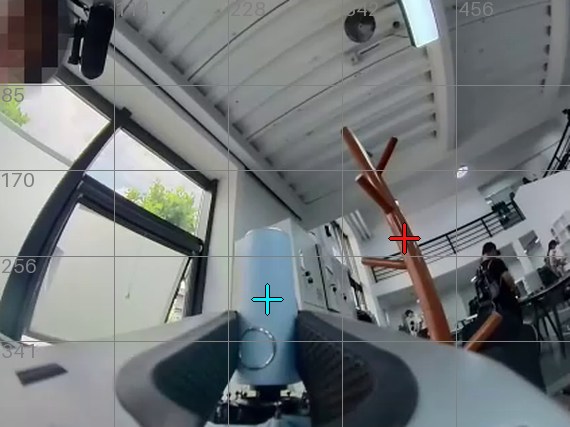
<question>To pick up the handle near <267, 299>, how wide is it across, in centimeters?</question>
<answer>3.3 centimeters.</answer>
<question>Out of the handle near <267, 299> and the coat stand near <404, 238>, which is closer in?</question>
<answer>The handle.</answer>
